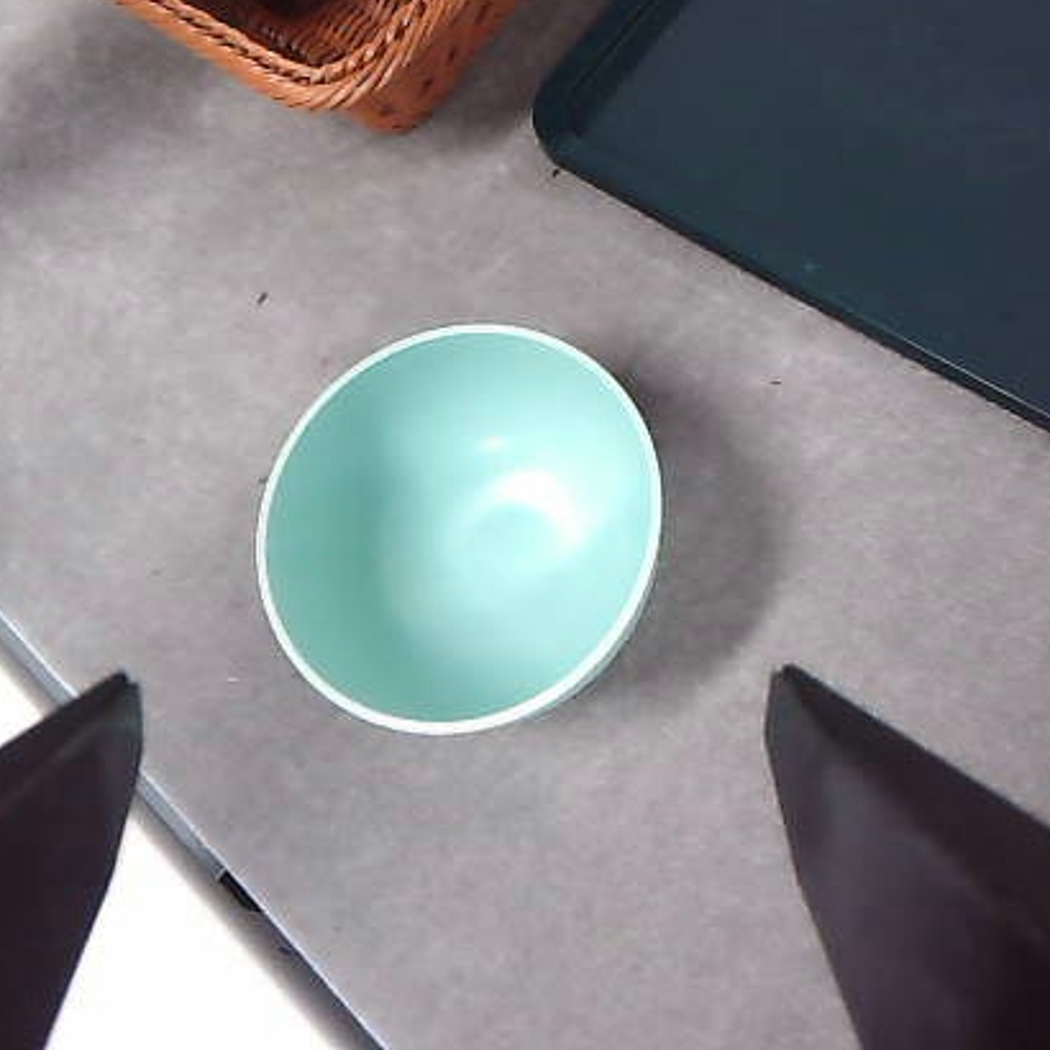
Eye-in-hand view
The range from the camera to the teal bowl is 15.0 inches.
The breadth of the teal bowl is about 4.9 inches.
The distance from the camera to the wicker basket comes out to 15.5 inches.
